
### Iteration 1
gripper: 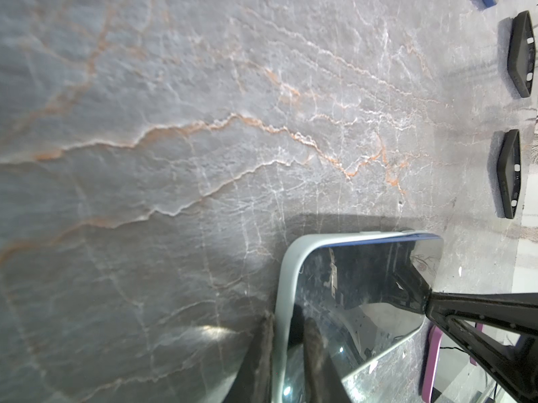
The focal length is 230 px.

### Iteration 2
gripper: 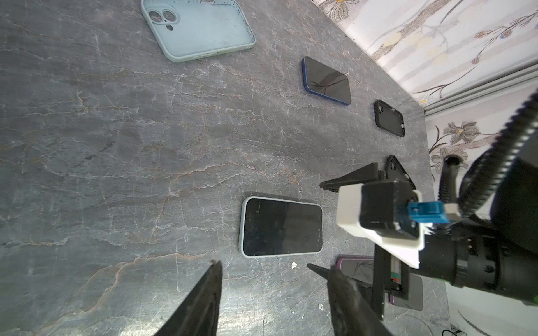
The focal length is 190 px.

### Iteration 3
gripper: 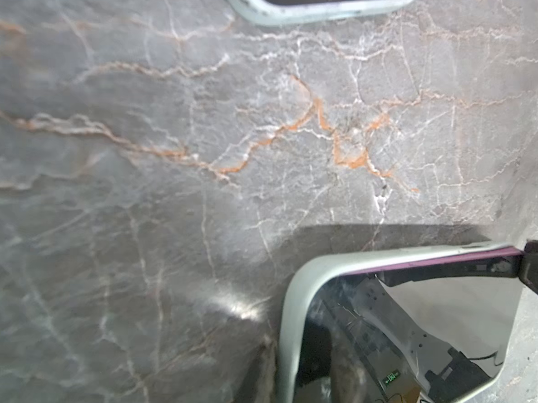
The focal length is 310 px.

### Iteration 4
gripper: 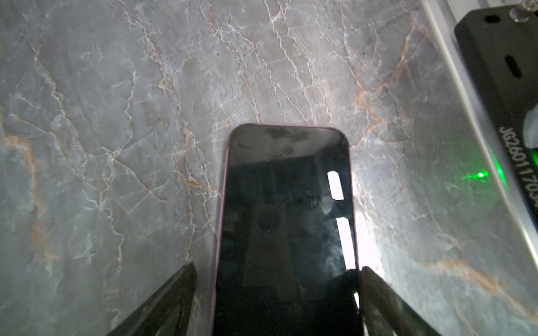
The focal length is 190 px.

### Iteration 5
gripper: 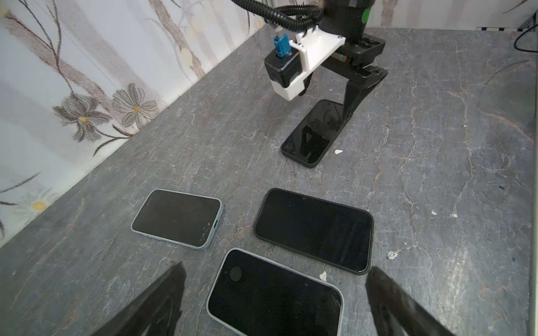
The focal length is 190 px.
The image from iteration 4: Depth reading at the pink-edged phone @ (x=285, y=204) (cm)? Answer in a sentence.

Looking through the camera, the pink-edged phone @ (x=285, y=204) is about 10.6 cm away.

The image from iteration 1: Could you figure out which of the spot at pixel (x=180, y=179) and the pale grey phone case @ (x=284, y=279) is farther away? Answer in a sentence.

Given the spot at pixel (x=180, y=179) and the pale grey phone case @ (x=284, y=279), the farther one from the lens is the pale grey phone case @ (x=284, y=279).

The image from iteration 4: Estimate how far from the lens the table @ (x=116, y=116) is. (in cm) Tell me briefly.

The depth of the table @ (x=116, y=116) is 12.3 cm.

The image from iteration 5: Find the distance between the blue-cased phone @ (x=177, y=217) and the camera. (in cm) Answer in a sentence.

The distance from the camera to the blue-cased phone @ (x=177, y=217) is 30.1 cm.

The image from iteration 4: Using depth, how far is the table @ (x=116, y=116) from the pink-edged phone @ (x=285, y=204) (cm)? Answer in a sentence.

A string stretched from the table @ (x=116, y=116) to the pink-edged phone @ (x=285, y=204) would measure 12.2 cm.

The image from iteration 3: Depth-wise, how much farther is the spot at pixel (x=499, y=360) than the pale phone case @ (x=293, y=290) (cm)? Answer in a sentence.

Seen from the camera, the spot at pixel (x=499, y=360) lies further off than the pale phone case @ (x=293, y=290) by about 7.8 cm.

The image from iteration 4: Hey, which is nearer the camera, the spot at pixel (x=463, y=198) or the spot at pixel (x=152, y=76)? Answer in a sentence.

The nearer to the camera, of the spot at pixel (x=463, y=198) and the spot at pixel (x=152, y=76), is the spot at pixel (x=463, y=198).

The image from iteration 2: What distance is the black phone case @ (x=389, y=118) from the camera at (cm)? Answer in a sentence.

The camera sees the black phone case @ (x=389, y=118) at a depth of 54.6 cm.

